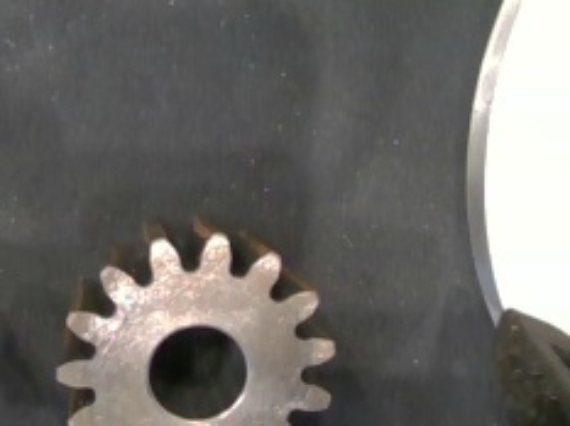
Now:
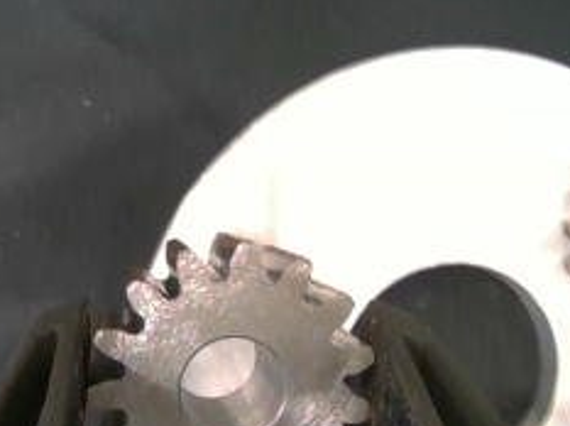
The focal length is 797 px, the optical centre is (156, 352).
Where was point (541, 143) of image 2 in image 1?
out of view
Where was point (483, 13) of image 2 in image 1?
out of view
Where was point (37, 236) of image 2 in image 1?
out of view
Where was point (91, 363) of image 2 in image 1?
on the gripper
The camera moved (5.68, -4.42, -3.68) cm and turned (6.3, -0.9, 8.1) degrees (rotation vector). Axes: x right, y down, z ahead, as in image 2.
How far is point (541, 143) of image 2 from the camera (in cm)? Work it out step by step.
Match in image 1: out of view, so can't triangulate
Depth ≈ 16.7 cm
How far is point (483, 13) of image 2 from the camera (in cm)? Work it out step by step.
Match in image 1: out of view, so can't triangulate
Depth ≈ 16.9 cm
